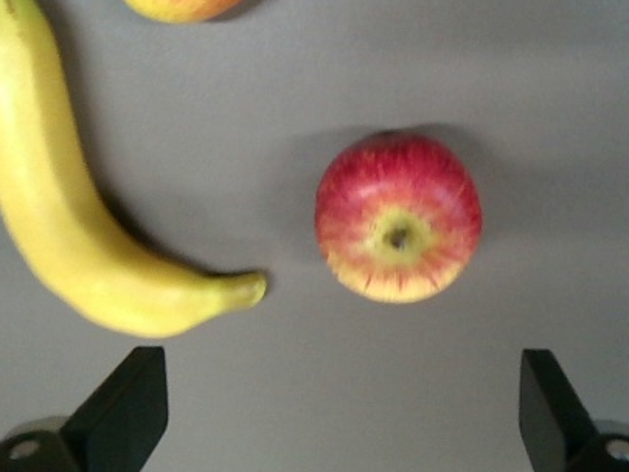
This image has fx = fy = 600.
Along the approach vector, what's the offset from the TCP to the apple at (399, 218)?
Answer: 9.0cm.
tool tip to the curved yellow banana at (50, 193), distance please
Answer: 18.7cm.
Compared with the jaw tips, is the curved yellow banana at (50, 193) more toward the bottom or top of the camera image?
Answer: Top.
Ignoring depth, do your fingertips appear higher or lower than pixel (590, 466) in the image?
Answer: Higher.
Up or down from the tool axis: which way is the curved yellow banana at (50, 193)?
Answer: Up.
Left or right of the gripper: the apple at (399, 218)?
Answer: Right.
